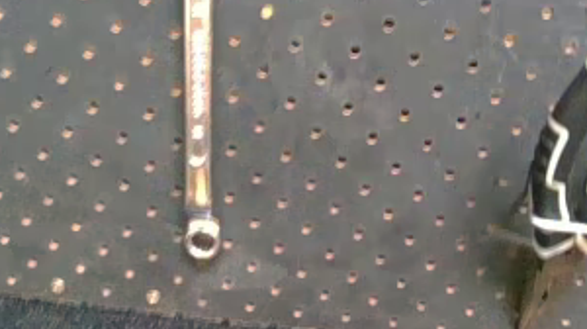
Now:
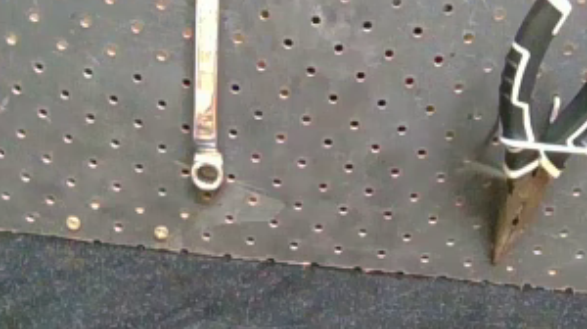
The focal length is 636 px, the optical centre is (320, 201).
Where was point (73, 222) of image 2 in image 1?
[57, 285]
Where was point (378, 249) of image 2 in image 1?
[390, 317]
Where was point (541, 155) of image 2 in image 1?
[577, 235]
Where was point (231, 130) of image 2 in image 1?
[228, 193]
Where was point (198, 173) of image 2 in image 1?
[192, 240]
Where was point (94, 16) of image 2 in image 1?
[72, 72]
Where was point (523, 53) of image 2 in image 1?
[561, 133]
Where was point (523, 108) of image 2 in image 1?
[559, 190]
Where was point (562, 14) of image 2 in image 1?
out of view
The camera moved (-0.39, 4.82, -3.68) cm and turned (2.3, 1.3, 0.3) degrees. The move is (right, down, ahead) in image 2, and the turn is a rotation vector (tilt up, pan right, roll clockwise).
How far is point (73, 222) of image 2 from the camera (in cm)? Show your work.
In image 1: (57, 285)
Lens distortion: small
Without the rotation = (57, 285) rotated by (-2.3, -1.3, -0.3) degrees = (39, 314)
Disparity in y = 314 - 222 = 92 px
Pixels from centre = 314 - 201 = 113 px
Depth = (focal length × move down - pixels from centre × move ahead) / disparity = (636 × 4.82 - 113 × (-3.68)) / 92 = (3065.52 - (-415.84)) / 92 = 3481.36 / 92 = 37.8 cm
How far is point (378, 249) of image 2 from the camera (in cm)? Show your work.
In image 1: (390, 317)
Lens distortion: small
Without the rotation = (390, 317) rotated by (-2.3, -1.3, -0.3) degrees = (377, 343)
Disparity in y = 343 - 249 = 94 px
Pixels from centre = 343 - 201 = 142 px
Depth = (focal length × move down - pixels from centre × move ahead) / disparity = (636 × 4.82 - 142 × (-3.68)) / 94 = (3065.52 - (-522.56)) / 94 = 3588.08 / 94 = 38.2 cm
